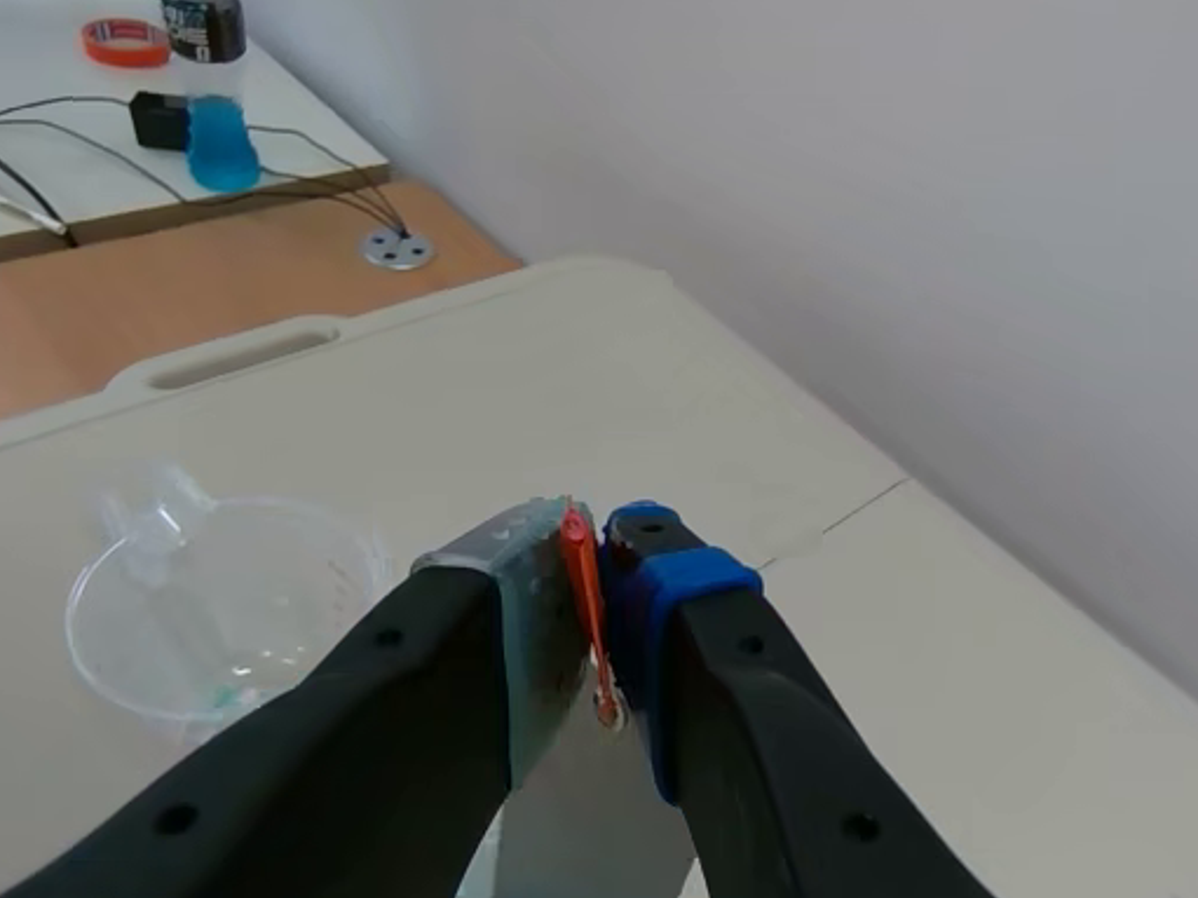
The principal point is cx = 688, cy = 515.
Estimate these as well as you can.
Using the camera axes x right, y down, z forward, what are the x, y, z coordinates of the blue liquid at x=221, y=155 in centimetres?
(-48.0, -37.1, 93.7)
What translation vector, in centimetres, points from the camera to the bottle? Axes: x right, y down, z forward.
(-43.9, -46.1, 81.9)
